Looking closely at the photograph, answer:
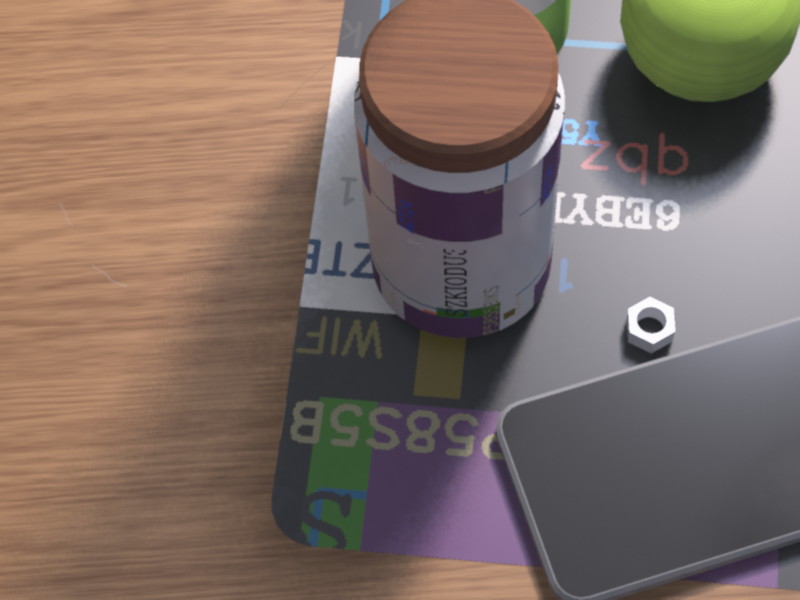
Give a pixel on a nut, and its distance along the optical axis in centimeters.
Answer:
(656,312), 62.6 centimeters

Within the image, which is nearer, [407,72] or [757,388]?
[407,72]

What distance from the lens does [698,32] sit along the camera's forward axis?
2.044 feet

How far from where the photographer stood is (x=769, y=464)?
1.950 feet

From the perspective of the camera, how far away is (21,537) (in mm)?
602

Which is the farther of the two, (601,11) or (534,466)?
(601,11)

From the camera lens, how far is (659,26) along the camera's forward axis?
0.629 metres

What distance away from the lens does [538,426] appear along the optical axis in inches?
23.78

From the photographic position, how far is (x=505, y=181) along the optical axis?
1.742 feet

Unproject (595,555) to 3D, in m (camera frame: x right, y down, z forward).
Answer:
(0.066, 0.086, 0.582)

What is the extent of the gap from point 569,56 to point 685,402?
156mm

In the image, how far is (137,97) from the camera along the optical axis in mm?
682

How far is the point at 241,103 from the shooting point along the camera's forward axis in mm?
679

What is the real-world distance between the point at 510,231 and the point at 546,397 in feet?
0.248

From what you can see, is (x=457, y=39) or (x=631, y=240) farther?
(x=631, y=240)

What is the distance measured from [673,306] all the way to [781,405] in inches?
2.18

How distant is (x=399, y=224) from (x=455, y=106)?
0.056 m

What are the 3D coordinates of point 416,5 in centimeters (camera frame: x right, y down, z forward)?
(0.5, -9.1, 53.8)
